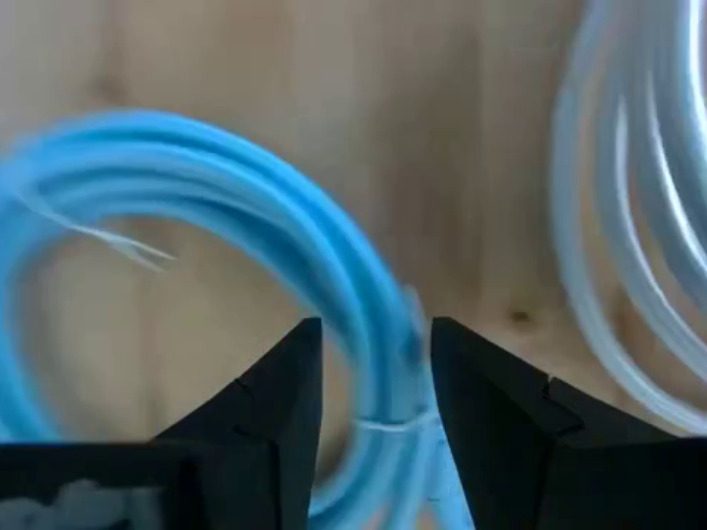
### Of the two, pixel [539, 159] and pixel [34, 430], which one is farther back? Tell me briefly.
Seen from the camera, of pixel [539, 159] and pixel [34, 430] the further one is pixel [34, 430].

### Between pixel [64, 221] and pixel [551, 495], which is at greater depth? Tell me briefly.
Measured from the camera, the farther of pixel [64, 221] and pixel [551, 495] is pixel [64, 221].

### Work out how far pixel [494, 304] is from the camera's viewpoint. Tell me briefly.
Measured from the camera, pixel [494, 304] is 12.6cm away.

